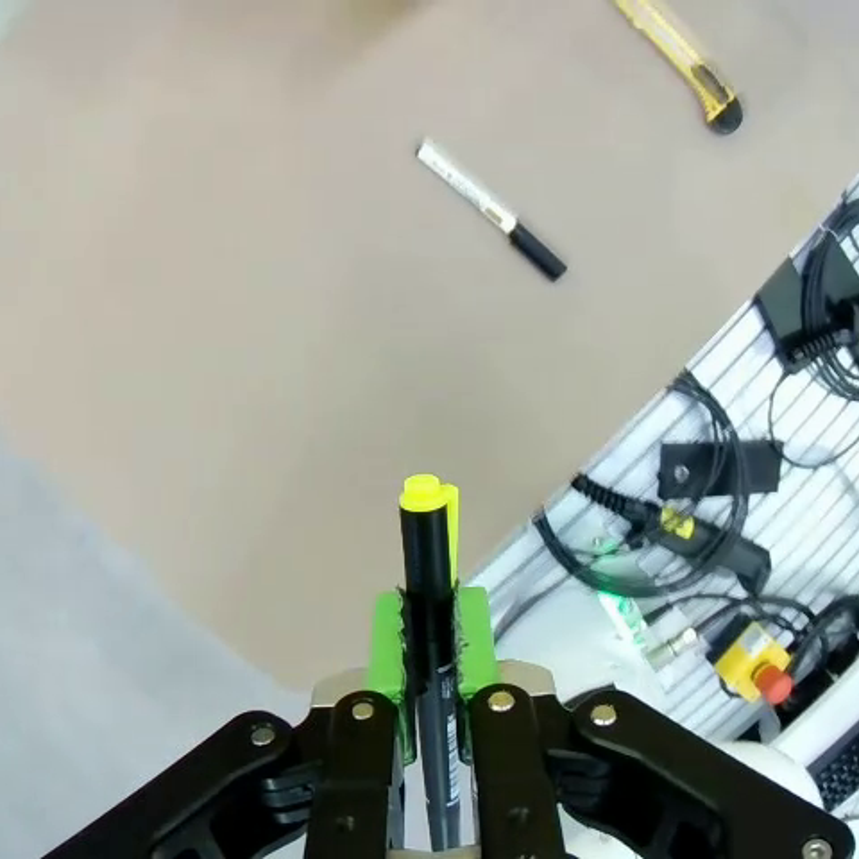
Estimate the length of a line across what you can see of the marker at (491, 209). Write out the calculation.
Physical size ≈ 13.8 cm
Opposite edges: (420, 144), (561, 274)
Size in the image = sqrt((561 - 420)^2 + (274 - 144)^2) = 192 px
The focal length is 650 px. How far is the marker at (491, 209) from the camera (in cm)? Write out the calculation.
Depth = focal length * physical size / size in the image = 650 * 13.8 / 192 = 46.7 cm
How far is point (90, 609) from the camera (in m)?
1.486
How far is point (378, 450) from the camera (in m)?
0.490
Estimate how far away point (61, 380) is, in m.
0.479
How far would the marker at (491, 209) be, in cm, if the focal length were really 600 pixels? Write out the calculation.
Depth = focal length * physical size / size in the image = 600 * 13.8 / 192 = 43.1 cm
